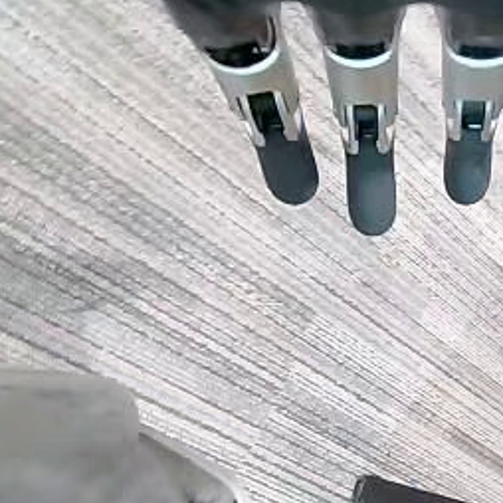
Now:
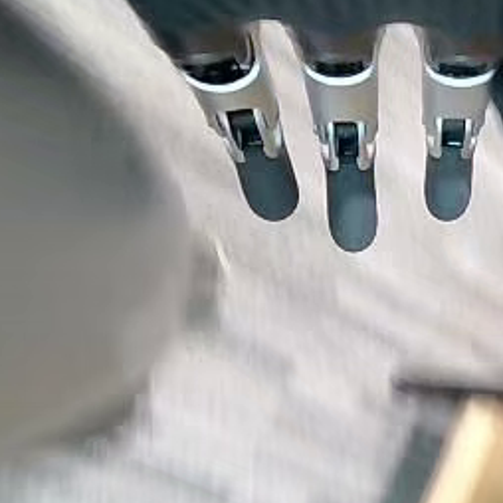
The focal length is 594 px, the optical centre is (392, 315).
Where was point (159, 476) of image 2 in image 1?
out of view
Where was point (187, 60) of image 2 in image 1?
on the gripper
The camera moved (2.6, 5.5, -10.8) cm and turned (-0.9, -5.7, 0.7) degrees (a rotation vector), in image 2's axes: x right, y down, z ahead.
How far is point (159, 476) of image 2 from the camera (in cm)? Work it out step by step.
Same point in image 1: out of view, so can't triangulate
Depth by eye ≈ 45.9 cm
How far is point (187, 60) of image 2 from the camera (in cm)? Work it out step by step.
Same point in image 1: it moves with the camera, so can't triangulate
Depth by eye ≈ 10.3 cm
